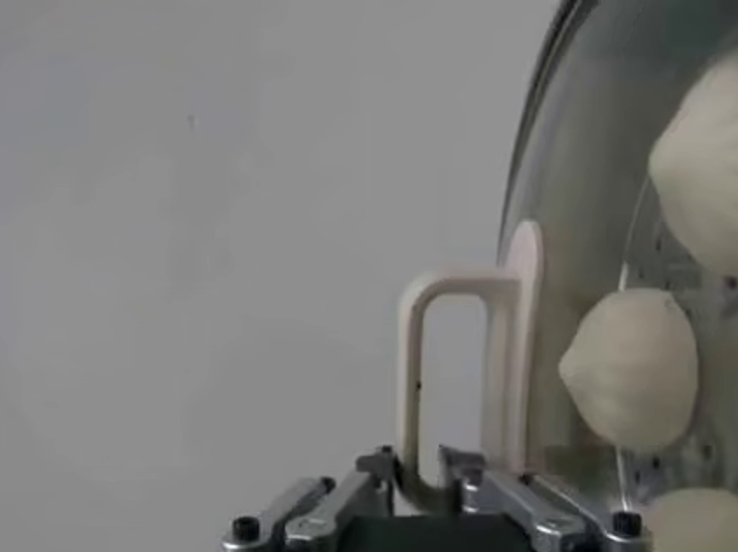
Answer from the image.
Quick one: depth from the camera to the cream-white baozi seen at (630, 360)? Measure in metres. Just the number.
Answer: 0.250
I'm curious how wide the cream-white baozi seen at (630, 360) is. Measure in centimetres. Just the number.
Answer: 5.8
